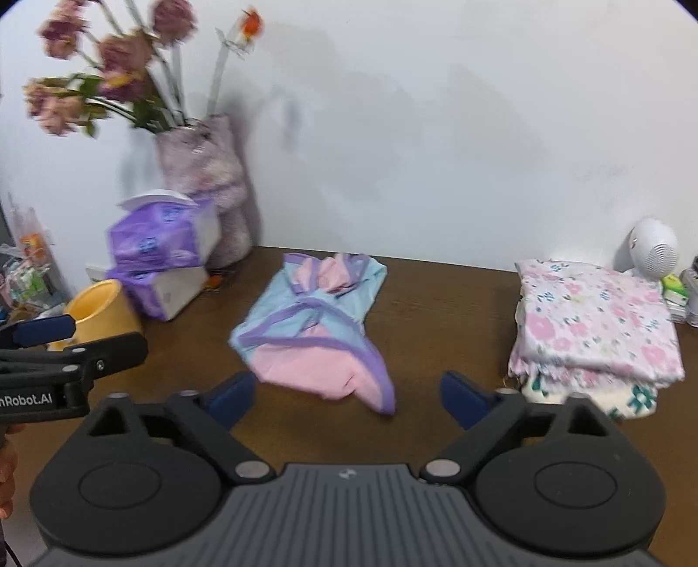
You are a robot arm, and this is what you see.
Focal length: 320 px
Estimate the distance from the camera to point <589, 249>. Round it. Answer in a sentence.
The estimated depth of point <589, 249> from the camera is 38 cm.
What's the z-distance of point <494, 440> from the camera? Round it. Tell me briefly.
Point <494, 440> lies at roughly 6 cm from the camera.
Work out whether point <496, 180> or point <190, 415> is the more distant one. Answer in a sentence.
Of the two, point <496, 180> and point <190, 415>, the farther is point <496, 180>.
Checking: how far is point <167, 387> from my camera right now? Round it. Tell me briefly.
The range from the camera to point <167, 387> is 31 cm.
Estimate depth: point <88, 290>. Round it. Tell me briefly.
Point <88, 290> lies at roughly 35 cm from the camera.
From this vantage point, how far off is point <240, 400>? Round it. Tell me briefly.
The z-distance from the camera to point <240, 400> is 11 cm.
